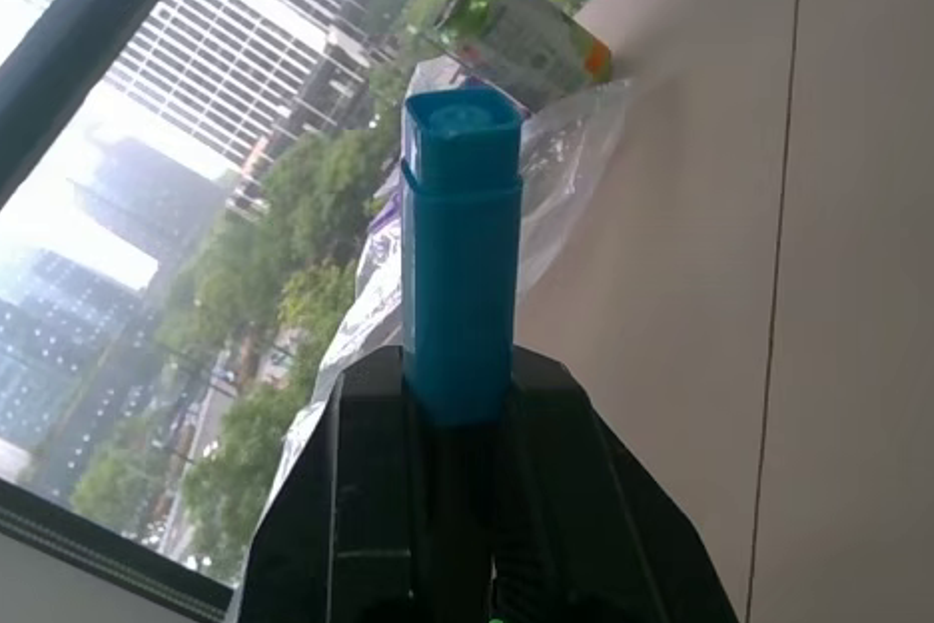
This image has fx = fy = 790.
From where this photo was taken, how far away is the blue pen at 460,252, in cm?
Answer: That's 7.4 cm.
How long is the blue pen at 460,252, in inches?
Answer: Roughly 1.3 in.
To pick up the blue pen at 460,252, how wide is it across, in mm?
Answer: About 11 mm.
